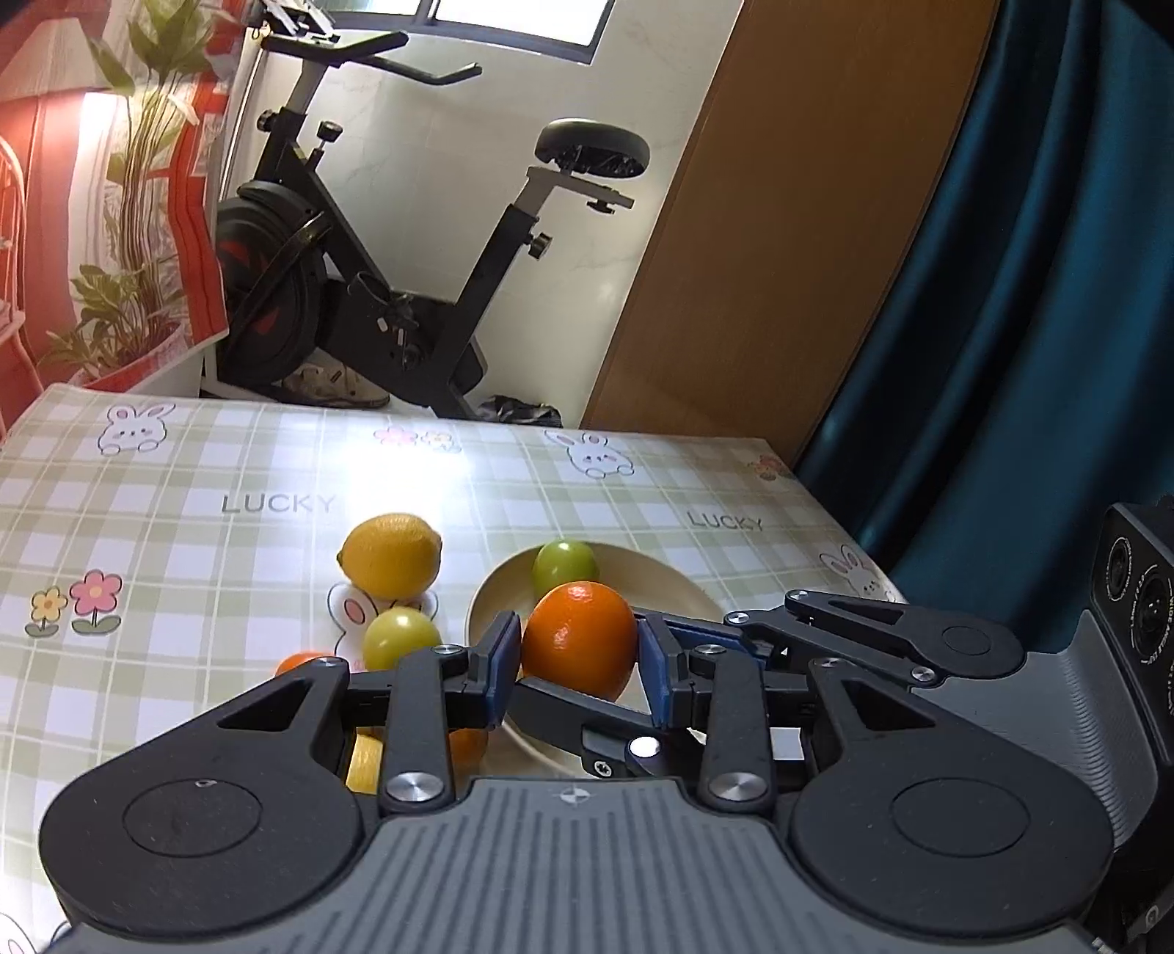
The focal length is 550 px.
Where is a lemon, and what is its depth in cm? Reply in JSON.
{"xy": [392, 555], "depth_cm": 30.8}
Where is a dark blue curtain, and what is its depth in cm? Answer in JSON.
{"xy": [1027, 293], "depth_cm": 42.9}
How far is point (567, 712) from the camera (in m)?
0.125
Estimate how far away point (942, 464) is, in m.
0.559
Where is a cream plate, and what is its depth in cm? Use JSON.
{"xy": [681, 585], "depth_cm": 39.7}
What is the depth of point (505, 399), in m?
1.372
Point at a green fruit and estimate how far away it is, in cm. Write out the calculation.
Position in the image: (563, 565)
Edge pixels: (531, 574), (593, 555)
Size in the image = sqrt((593 - 531)^2 + (574 - 555)^2) = 65 px
Actual size ≈ 4.3 cm
Depth = focal length * actual size / size in the image = 550 * 4.3 / 65 = 36.4 cm
